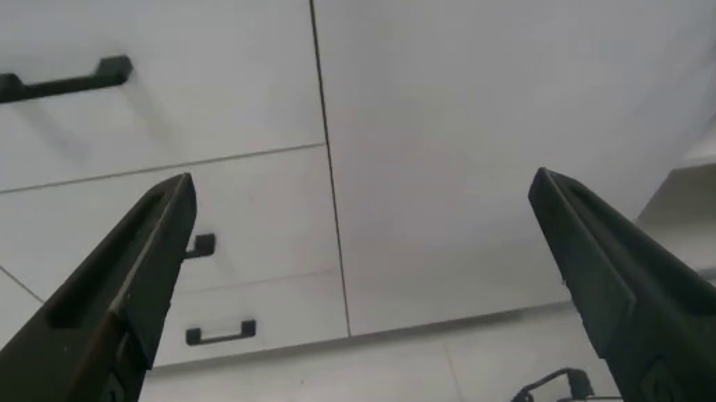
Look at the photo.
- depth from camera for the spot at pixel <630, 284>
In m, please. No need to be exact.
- around 0.09 metres
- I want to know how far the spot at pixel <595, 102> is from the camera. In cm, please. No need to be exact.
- around 43 centimetres
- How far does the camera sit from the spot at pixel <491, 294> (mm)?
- around 706 millimetres
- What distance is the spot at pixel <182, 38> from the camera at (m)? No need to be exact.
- around 0.32 metres
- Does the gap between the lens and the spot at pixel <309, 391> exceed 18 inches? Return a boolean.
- true
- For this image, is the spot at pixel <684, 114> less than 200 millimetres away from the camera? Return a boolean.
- false
